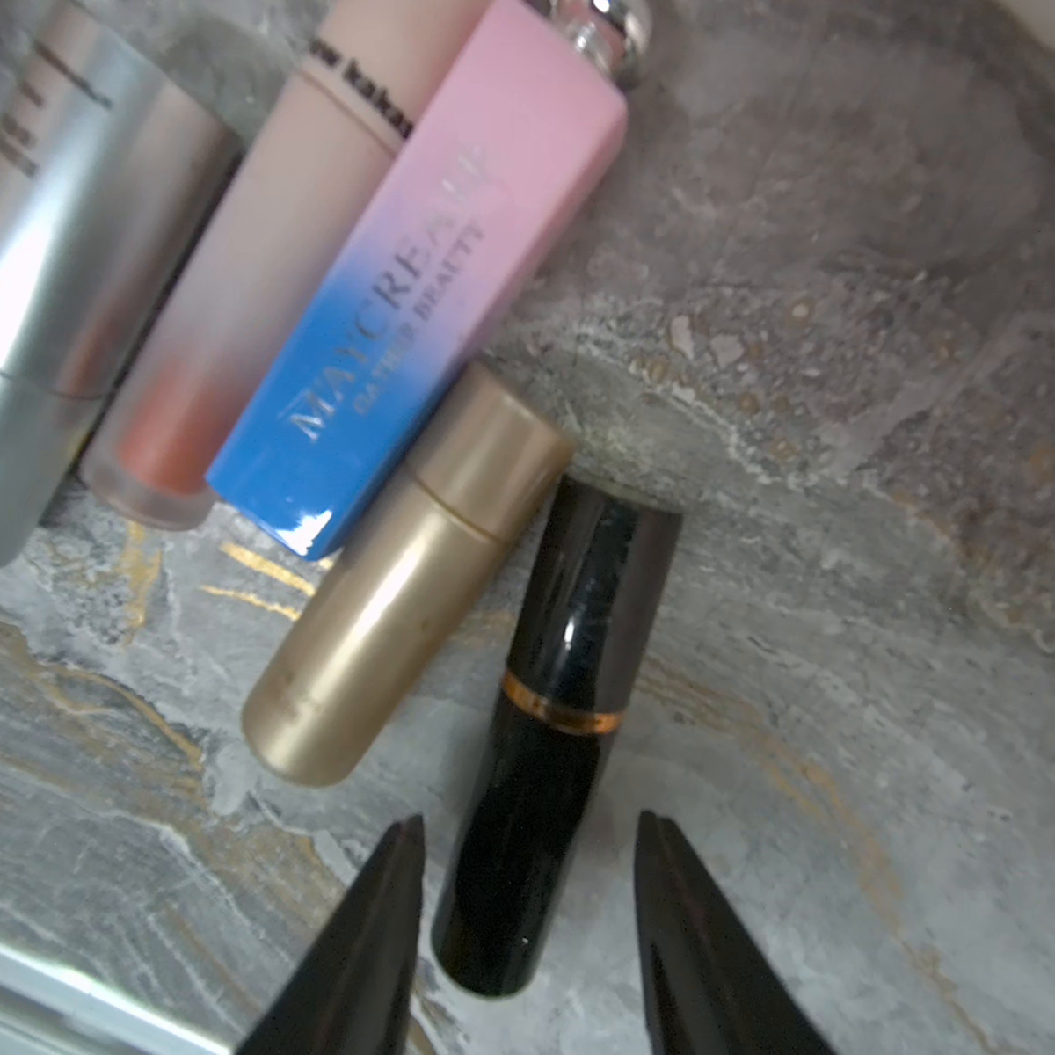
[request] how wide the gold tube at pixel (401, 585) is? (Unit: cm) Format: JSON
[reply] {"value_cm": 2.0}
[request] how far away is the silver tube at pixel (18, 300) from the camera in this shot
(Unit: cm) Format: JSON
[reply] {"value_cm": 8.0}
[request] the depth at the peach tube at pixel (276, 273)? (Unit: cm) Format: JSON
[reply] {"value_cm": 8.0}
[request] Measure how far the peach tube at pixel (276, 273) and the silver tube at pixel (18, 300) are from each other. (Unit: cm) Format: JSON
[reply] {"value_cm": 3.5}
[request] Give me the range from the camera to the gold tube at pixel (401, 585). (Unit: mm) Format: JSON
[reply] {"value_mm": 86}
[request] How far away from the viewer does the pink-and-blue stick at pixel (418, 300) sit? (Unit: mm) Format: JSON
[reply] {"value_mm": 77}
